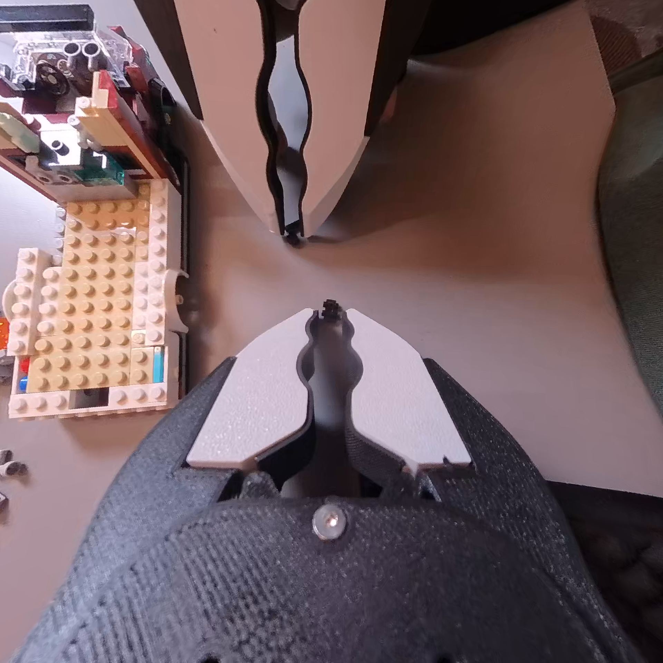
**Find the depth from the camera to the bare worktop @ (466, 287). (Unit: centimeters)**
The depth is 15.3 centimeters.

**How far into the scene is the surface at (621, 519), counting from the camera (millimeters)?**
Maybe 118 millimeters.

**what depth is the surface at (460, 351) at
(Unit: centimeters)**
The depth is 14.7 centimeters.

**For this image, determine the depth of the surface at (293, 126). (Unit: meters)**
The depth is 0.167 meters.

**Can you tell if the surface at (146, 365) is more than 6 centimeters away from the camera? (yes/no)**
Yes

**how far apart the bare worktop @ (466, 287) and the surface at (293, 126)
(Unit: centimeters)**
Looks like 13.9 centimeters.

